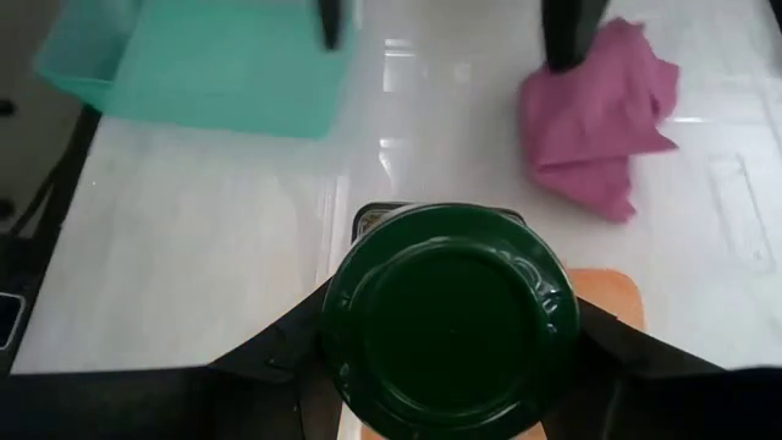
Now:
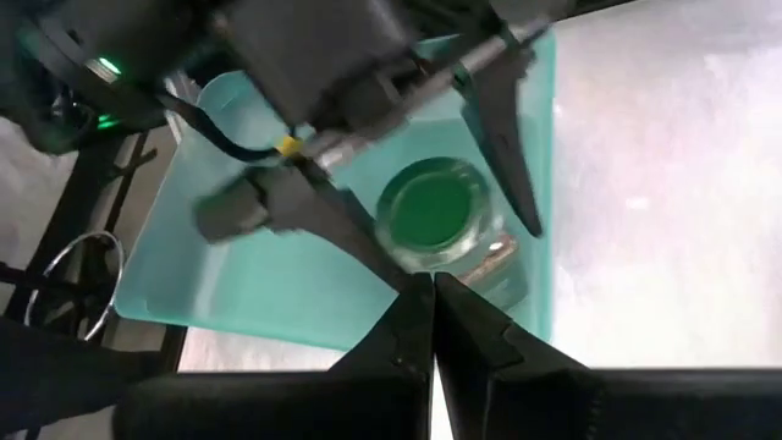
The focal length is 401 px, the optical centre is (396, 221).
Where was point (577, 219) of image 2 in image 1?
[382, 84]
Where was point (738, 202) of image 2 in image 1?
[458, 88]
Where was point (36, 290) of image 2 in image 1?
out of view
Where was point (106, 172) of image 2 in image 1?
out of view
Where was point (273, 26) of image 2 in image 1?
out of view
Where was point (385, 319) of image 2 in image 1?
on the gripper
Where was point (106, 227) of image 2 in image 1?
out of view
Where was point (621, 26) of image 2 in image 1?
out of view
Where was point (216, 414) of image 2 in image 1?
on the gripper
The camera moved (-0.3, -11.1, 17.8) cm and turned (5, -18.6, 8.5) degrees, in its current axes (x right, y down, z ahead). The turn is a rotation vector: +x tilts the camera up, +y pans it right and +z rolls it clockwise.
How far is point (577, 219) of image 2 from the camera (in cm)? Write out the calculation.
Match in image 1: (382, 84)
Lens distortion: small
Corrected for the turn = (382, 84) rotated by (-5, 18.6, -8.5) degrees = (496, 112)
Disparity in y = 112 - 219 = -107 px
Pixels from centre = 112 - 221 = -109 px
Depth = (focal length × move down - pixels from centre × move ahead) / disparity = (401 × (-11.1) - (-109) × 17.8) / (-107) = (-4451.1 - (-1940.2)) / (-107) = -2510.9 / (-107) = 23.5 cm
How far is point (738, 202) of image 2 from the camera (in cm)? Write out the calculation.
Match in image 1: (458, 88)
Lens distortion: small
Corrected for the turn = (458, 88) rotated by (-5, 18.6, -8.5) degrees = (579, 96)
Disparity in x = 579 - 738 = -159 px
Pixels from centre = 579 - 396 = 183 px
Depth = (focal length × move right - pixels from centre × move ahead) / disparity = (401 × (-0.3) - 183 × 17.8) / (-159) = (-120.3 - 3257.4) / (-159) = -3377.7 / (-159) = 21.2 cm
